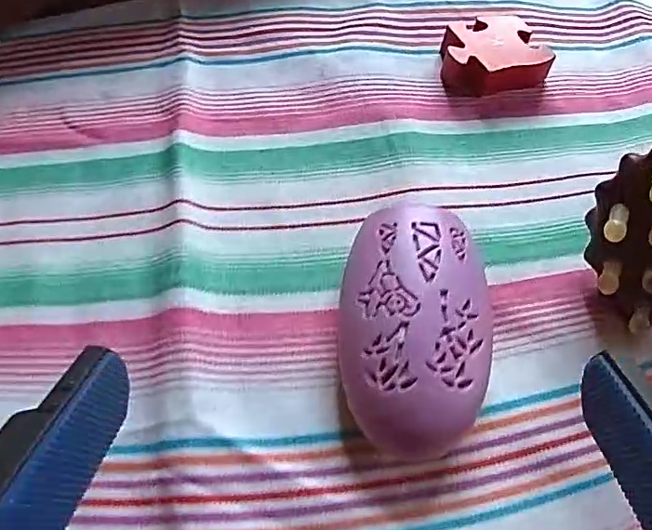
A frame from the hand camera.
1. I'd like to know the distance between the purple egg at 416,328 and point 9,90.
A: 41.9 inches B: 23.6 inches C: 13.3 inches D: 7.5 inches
D
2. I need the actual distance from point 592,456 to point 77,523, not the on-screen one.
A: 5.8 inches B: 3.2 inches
A
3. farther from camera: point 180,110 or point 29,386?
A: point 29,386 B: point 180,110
B
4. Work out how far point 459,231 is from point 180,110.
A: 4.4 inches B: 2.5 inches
A
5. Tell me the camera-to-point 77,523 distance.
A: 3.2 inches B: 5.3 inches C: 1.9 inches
B
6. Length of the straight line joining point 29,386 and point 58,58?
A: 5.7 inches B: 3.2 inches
A
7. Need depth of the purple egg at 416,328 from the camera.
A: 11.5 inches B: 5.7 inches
B
